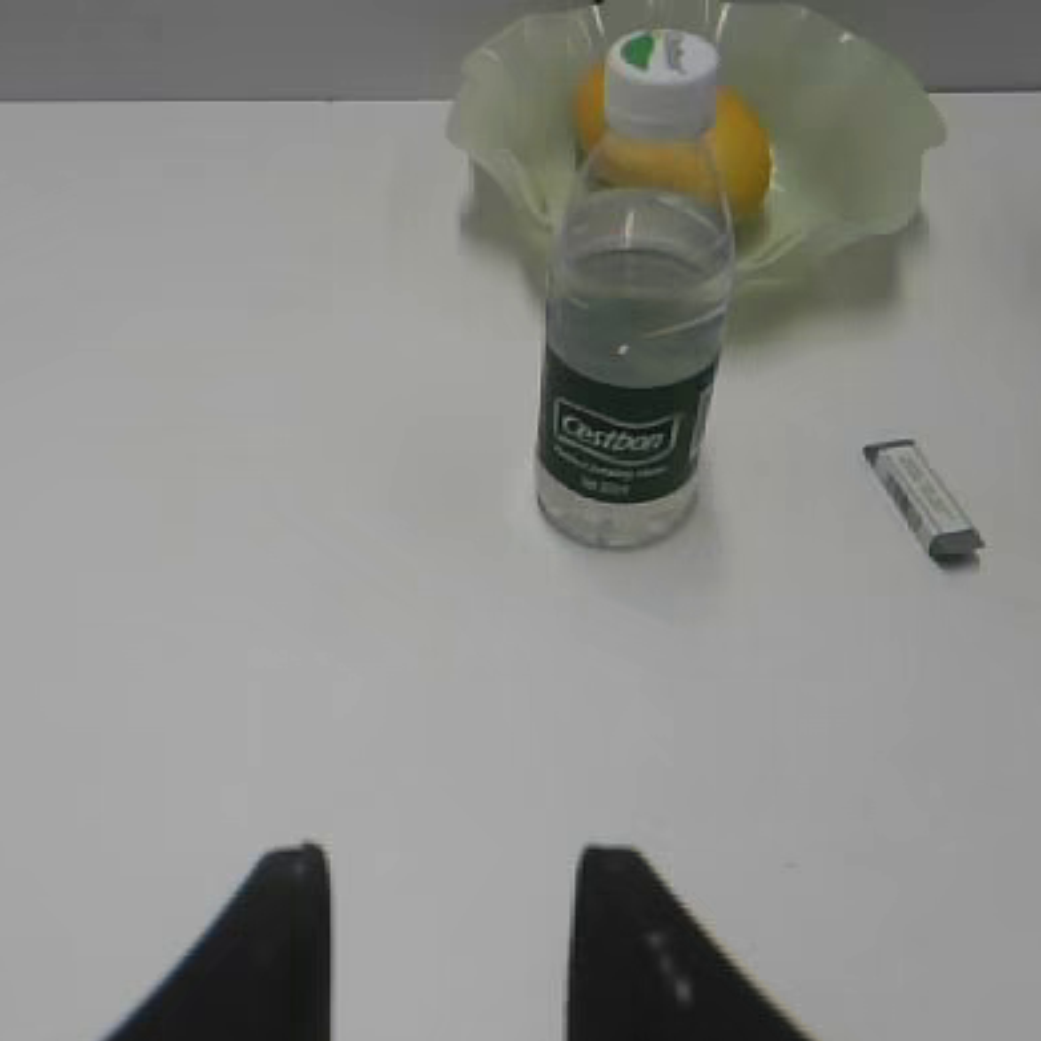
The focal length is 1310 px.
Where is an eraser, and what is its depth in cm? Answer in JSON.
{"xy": [925, 504], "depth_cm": 47.5}
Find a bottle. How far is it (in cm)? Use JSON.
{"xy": [632, 320], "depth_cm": 40.1}
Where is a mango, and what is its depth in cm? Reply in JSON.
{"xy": [738, 147], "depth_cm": 57.3}
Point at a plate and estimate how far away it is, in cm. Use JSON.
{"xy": [858, 147], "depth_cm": 59.9}
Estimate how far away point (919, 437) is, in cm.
51.2
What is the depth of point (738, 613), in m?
0.454
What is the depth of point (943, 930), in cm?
37.5
